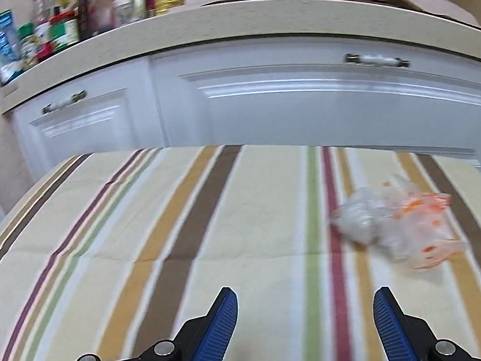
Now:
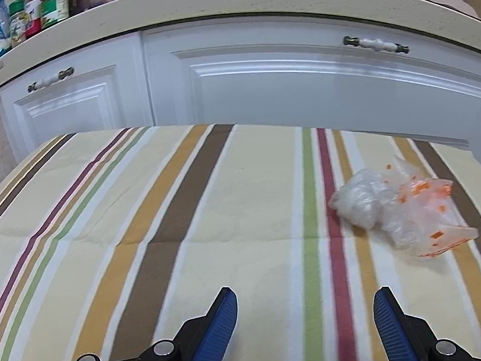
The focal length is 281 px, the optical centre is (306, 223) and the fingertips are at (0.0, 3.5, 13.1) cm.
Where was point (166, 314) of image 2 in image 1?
[179, 326]
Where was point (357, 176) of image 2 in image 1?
[357, 194]
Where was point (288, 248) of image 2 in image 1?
[291, 264]
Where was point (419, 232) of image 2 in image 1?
[414, 246]
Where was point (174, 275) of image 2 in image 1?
[187, 290]
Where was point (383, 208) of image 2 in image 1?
[380, 224]
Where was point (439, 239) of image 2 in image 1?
[432, 252]
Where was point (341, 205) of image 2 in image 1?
[341, 223]
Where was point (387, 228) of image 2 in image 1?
[384, 243]
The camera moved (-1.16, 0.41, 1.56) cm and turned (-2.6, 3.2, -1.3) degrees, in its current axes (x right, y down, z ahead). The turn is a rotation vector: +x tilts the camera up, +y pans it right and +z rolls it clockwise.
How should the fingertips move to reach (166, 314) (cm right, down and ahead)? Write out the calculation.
In image 1: (179, 326)
Lens distortion: too large to triangulate
Depth: about 16.4 cm
Right of the camera: about -9.4 cm
Down from the camera: about 6.1 cm
From the fingertips = (right, down, depth) - fingertips = (-9.4, 6.1, 16.4) - (0.0, 3.5, 13.1) = (-9.4, 2.6, 3.3) cm
Would closing now pinch that exact spot? no
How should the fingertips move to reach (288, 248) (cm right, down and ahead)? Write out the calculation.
In image 1: (291, 264)
Lens distortion: too large to triangulate
Depth: about 21.5 cm
Right of the camera = (x - centre x) * depth / focal length = (288 - 306) * 21.5 / 281 = -1.4 cm
Down from the camera = (y - centre y) * depth / focal length = (248 - 223) * 21.5 / 281 = 1.9 cm
From the fingertips = (right, down, depth) - fingertips = (-1.4, 1.9, 21.5) - (0.0, 3.5, 13.1) = (-1.4, -1.6, 8.4) cm
Would closing now pinch that exact spot? no
